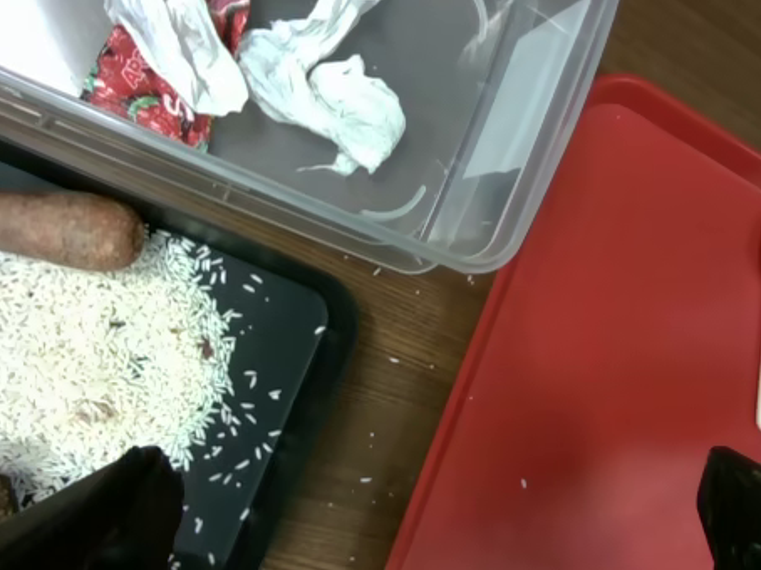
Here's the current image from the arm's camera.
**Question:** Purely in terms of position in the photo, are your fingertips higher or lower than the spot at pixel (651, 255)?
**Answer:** Lower

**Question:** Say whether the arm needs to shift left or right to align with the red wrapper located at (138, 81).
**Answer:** Left

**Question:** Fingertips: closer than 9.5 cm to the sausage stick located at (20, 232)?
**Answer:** No

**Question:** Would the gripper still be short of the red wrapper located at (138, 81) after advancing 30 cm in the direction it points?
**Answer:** No

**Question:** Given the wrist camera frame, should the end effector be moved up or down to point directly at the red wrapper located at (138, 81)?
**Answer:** Up

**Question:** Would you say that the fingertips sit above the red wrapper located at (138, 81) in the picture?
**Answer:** No

